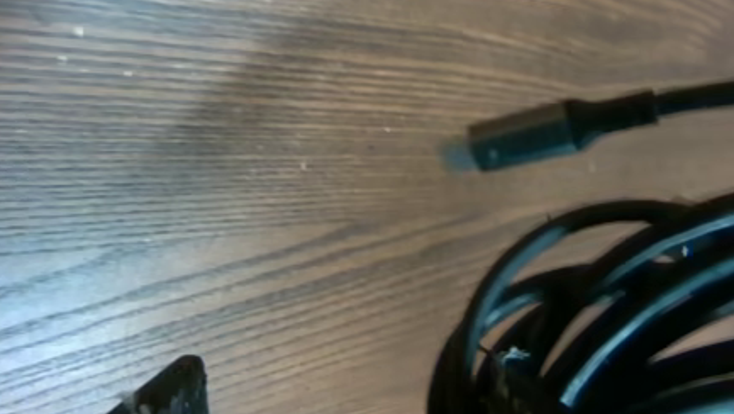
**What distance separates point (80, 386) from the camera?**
9 inches

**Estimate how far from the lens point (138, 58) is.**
7 inches

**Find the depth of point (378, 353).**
12 inches

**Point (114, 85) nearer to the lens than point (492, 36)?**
yes

